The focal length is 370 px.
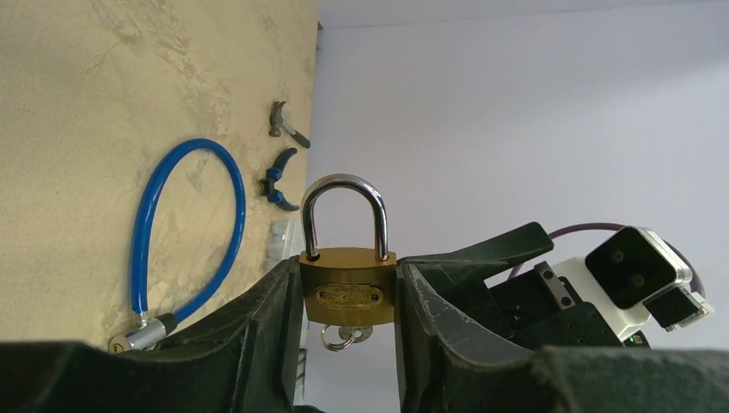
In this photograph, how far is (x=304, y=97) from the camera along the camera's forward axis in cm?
75.3

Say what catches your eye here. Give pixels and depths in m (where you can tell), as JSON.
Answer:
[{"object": "small hammer", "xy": [288, 127], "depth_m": 0.656}, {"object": "key", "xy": [347, 334]}, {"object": "brass padlock", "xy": [347, 292], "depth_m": 0.137}, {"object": "blue cable", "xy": [135, 249]}]

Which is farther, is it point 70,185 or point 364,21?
point 364,21

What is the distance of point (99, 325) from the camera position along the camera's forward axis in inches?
12.09

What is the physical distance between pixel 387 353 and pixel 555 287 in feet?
1.857

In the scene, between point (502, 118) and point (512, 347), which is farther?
point (502, 118)

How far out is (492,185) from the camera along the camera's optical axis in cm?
74.9

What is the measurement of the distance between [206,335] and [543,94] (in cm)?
83.7

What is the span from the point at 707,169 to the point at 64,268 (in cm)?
95.9

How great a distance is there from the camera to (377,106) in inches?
32.49

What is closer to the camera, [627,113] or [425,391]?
[425,391]

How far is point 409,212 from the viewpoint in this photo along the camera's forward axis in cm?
77.0

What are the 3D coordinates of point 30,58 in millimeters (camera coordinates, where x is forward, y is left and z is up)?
(250, 233, 104)

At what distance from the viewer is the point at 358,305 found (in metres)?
0.139

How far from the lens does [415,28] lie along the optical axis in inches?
33.28

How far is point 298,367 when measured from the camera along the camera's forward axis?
2.483 ft

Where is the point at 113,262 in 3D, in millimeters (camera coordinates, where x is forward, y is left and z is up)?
(319, 224, -46)

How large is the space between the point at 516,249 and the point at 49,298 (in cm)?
33.0
